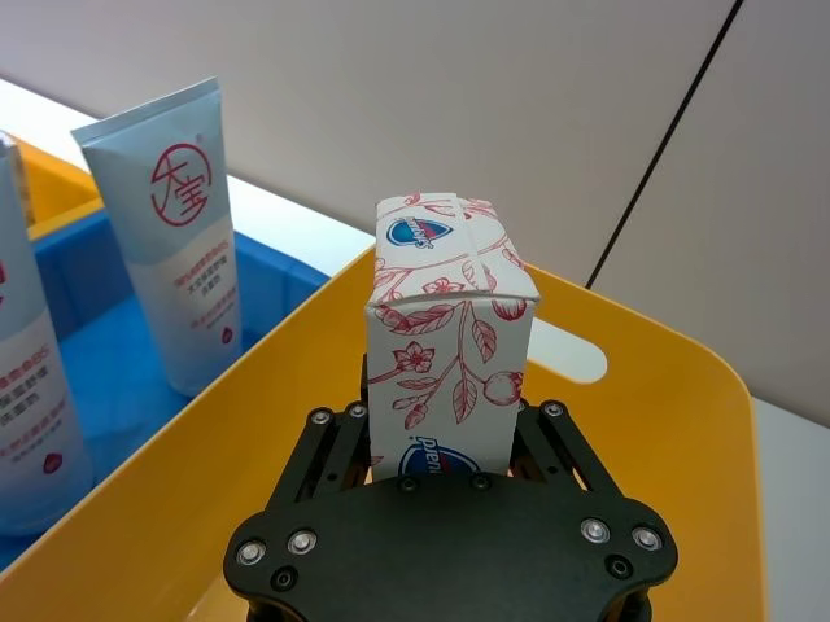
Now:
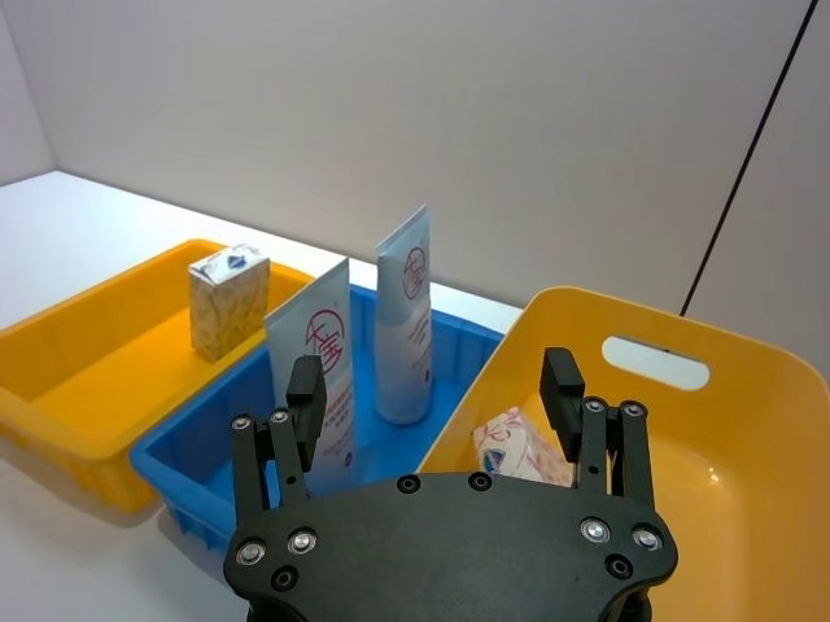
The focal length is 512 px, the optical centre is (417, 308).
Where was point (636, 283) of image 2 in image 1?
[547, 228]
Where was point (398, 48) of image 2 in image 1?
out of view
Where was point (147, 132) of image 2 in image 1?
out of view
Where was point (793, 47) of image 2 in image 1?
out of view
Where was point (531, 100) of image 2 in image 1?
out of view
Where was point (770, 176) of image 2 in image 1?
[735, 92]
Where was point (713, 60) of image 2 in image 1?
out of view
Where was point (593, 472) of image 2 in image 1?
on the gripper
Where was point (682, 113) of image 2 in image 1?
out of view
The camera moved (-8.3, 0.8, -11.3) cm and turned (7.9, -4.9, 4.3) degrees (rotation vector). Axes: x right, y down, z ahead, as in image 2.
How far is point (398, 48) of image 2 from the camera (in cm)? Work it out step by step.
In image 1: out of view, so can't triangulate
Depth by eye ≈ 47.0 cm
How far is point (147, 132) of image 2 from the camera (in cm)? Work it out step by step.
In image 1: out of view, so can't triangulate
Depth by eye ≈ 67.0 cm
